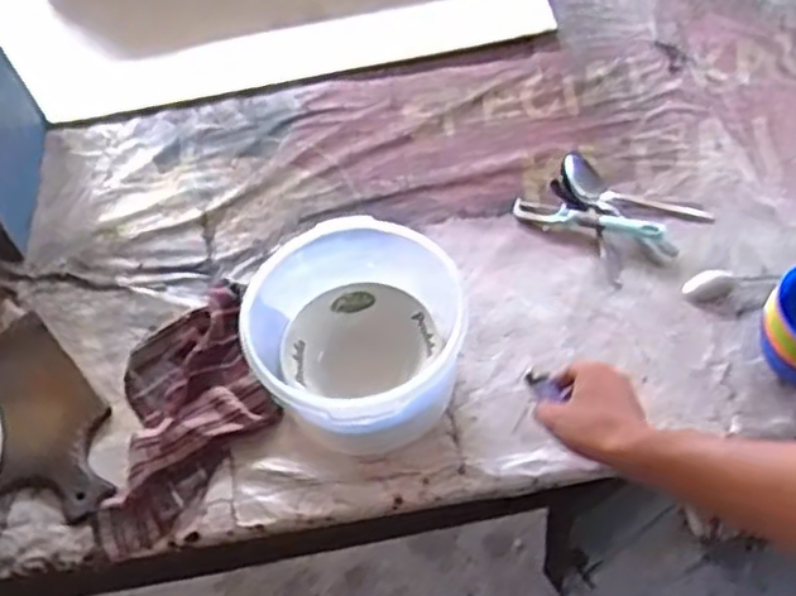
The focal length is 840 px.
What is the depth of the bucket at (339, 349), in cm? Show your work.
Opposite edges: (353, 215), (353, 454)
Physical size parallel to the image plane ≈ 24.3 cm
Apparent size = 454 - 215 = 239 px
Distance from the camera = focal length * physical size / apparent size = 840 * 24.3 / 239 = 85.4 cm
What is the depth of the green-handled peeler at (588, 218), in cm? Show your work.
Opposite edges: (512, 210), (666, 230)
Physical size parallel to the image plane ≈ 18.3 cm
Apparent size = sqrt((666 - 512)^2 + (230 - 210)^2) = 155 px
Distance from the camera = focal length * physical size / apparent size = 840 * 18.3 / 155 = 99.2 cm
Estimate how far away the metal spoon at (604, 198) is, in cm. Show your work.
Opposite edges: (566, 154), (714, 221)
Physical size parallel to the image plane ≈ 19.1 cm
Apparent size = sqrt((714 - 566)^2 + (221 - 154)^2) = 162 px
Distance from the camera = focal length * physical size / apparent size = 840 * 19.1 / 162 = 99.0 cm
